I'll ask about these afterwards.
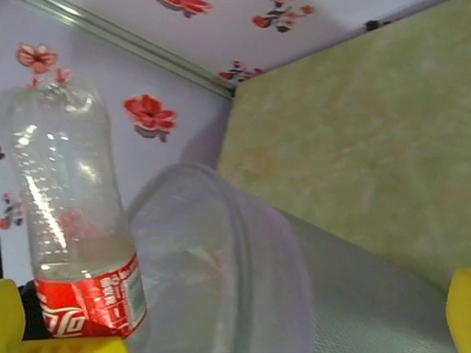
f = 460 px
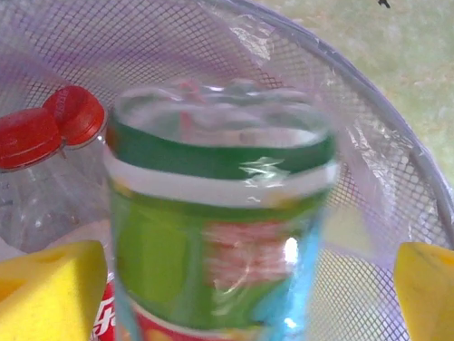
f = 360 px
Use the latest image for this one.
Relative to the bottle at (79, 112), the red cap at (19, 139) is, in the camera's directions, 1cm to the left, 1cm down and 3cm back.
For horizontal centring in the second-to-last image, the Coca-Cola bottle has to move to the right.
